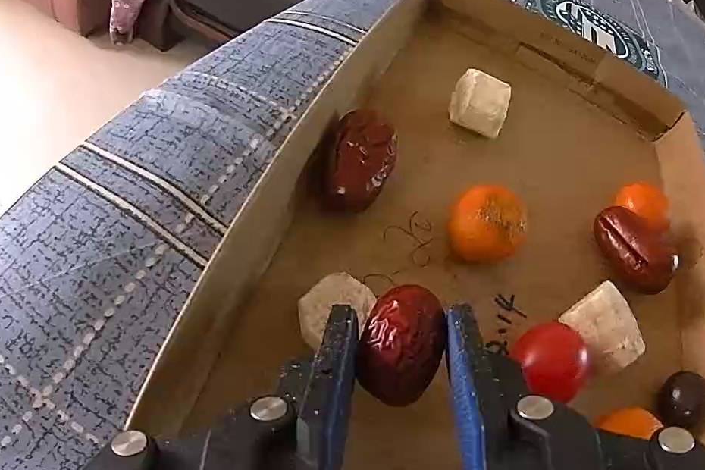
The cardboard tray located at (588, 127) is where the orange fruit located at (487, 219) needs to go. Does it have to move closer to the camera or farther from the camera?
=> farther
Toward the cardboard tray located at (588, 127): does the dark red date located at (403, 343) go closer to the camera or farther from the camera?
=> farther
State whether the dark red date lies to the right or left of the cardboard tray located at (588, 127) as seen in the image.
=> left
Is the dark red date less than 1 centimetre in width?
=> no
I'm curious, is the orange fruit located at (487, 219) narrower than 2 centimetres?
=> no
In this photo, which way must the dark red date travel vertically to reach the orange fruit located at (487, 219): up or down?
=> up
